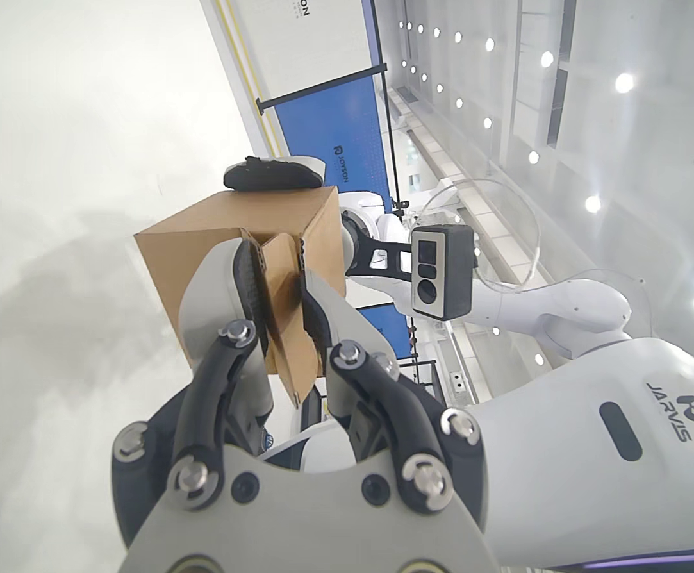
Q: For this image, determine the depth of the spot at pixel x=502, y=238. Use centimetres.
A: 615
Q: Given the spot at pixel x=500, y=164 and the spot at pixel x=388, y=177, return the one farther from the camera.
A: spot at pixel x=500, y=164
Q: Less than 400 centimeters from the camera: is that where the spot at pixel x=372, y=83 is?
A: Yep.
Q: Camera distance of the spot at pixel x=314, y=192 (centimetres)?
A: 18
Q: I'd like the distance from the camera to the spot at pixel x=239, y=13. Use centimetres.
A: 218
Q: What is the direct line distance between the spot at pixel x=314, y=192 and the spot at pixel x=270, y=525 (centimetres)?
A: 16
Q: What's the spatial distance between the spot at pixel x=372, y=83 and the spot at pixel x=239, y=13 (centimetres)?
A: 121
